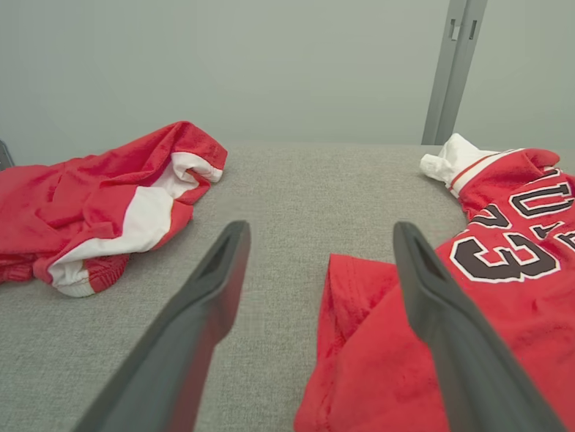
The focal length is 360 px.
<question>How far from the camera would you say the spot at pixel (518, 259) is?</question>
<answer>23.2 cm</answer>
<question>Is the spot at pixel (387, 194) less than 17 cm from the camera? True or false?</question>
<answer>false</answer>
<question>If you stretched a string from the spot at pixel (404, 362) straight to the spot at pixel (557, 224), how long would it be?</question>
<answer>17.8 cm</answer>
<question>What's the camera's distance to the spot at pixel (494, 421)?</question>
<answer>5.6 cm</answer>
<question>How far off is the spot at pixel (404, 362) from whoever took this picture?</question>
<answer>17.9 cm</answer>
